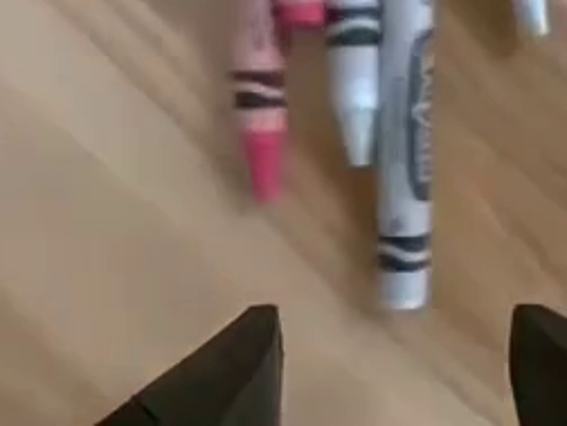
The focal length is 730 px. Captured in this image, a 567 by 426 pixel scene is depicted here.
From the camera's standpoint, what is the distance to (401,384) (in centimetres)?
14.1

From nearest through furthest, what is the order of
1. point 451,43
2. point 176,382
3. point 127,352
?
point 176,382 < point 451,43 < point 127,352

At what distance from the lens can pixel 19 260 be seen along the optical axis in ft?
0.487

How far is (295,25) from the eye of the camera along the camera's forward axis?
4.93 inches

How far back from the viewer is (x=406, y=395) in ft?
0.464

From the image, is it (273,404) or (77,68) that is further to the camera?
(77,68)

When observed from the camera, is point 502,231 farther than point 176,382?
Yes

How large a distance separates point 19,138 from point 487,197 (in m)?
0.089

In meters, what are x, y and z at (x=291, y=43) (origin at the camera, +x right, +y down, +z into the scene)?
(0.002, -0.030, 0.130)

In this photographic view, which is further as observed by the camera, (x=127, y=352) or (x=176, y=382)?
(x=127, y=352)

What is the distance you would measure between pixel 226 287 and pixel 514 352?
0.197 feet

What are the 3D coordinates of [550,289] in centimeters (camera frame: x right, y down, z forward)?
(5.0, 1.4, 13.2)

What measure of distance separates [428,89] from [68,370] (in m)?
0.092

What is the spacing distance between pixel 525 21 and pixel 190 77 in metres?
0.060

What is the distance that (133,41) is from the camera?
5.29 inches

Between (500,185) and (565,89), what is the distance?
20 millimetres

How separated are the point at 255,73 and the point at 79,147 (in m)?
0.039

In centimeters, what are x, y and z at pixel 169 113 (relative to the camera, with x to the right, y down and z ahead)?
(-2.1, -1.8, 13.6)

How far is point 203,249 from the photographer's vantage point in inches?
5.57

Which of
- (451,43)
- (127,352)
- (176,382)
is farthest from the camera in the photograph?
(127,352)

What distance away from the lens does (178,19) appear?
13.2 cm

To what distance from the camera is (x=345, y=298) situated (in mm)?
139

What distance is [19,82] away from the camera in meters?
0.140
